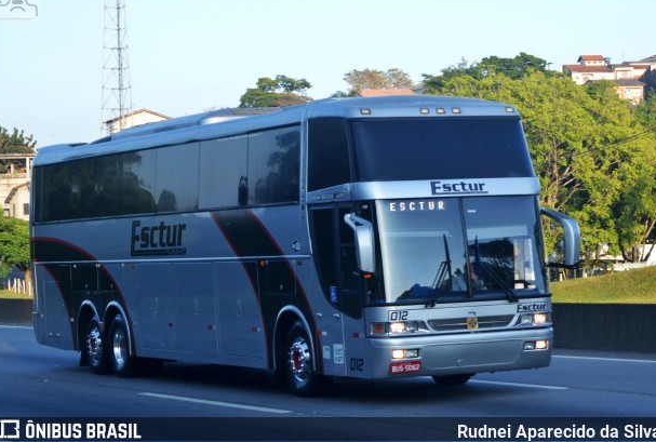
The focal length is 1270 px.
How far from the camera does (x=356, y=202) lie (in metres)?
14.9

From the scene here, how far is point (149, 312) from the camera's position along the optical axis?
2055cm

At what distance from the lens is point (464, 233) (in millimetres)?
14999

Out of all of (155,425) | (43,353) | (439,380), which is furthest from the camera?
(43,353)

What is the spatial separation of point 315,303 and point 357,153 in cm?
206

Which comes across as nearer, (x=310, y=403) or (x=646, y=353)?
(x=310, y=403)

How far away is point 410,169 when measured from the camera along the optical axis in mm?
15167

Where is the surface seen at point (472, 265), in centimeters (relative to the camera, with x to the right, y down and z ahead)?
(170, 52, 1498)

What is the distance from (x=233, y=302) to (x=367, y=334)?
12.3 feet

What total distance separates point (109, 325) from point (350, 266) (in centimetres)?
812

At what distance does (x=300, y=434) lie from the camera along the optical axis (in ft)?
42.4

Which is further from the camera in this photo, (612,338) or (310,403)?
(612,338)

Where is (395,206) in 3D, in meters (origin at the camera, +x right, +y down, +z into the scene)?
(0.78, -0.16, 14.84)

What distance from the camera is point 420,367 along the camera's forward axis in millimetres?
14710

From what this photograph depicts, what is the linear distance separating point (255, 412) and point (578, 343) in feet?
37.4

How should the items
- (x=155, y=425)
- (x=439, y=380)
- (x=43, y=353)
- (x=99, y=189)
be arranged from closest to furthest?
(x=155, y=425) → (x=439, y=380) → (x=99, y=189) → (x=43, y=353)

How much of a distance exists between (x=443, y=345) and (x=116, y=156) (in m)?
8.81

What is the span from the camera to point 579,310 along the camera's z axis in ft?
81.8

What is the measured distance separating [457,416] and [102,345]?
9.89m

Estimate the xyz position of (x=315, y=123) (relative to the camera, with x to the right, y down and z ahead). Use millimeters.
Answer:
(-161, -1210, 15833)

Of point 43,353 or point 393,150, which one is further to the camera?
point 43,353

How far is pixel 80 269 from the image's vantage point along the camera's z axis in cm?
2275

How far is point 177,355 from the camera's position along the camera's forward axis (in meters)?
19.7
